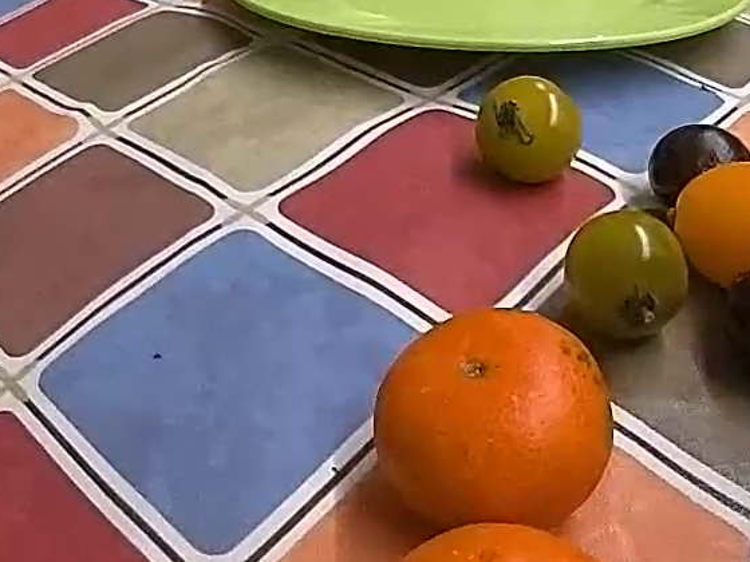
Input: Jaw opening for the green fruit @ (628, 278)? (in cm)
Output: I'd say 2.6 centimeters.
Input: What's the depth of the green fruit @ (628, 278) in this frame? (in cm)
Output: The camera is 16.7 centimeters from the green fruit @ (628, 278).
